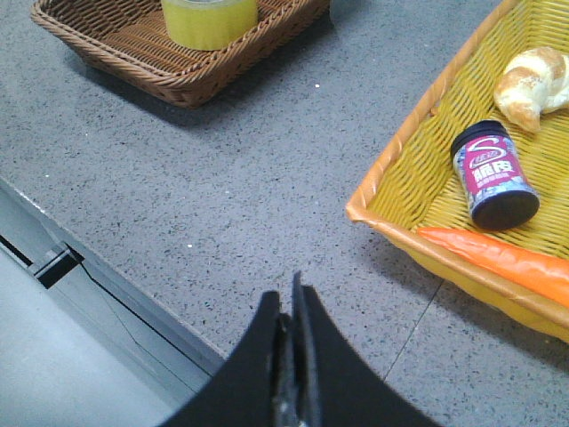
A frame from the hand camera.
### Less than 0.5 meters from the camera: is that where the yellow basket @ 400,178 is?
yes

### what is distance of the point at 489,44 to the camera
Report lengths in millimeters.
429 millimeters

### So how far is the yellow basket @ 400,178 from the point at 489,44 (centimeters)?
20.1 centimeters

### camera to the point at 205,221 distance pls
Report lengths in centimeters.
37.1 centimeters

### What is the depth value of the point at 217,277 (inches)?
13.2 inches

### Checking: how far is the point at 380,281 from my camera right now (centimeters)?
33.1 centimeters

